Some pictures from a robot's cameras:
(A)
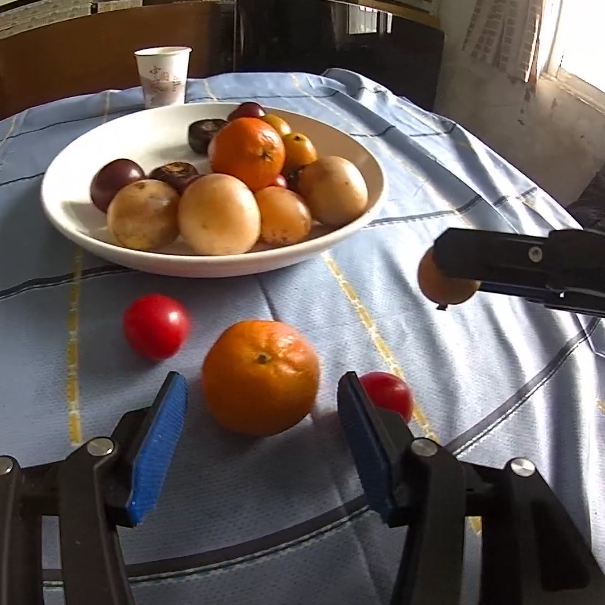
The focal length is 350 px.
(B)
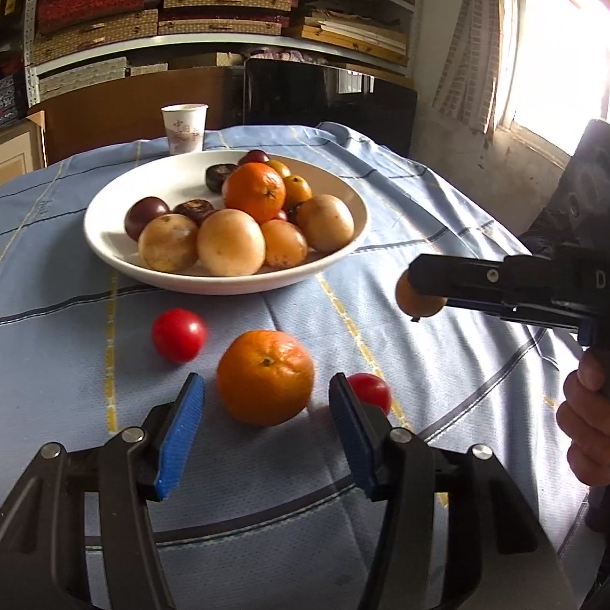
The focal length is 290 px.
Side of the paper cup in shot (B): left.
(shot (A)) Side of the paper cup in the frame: left.
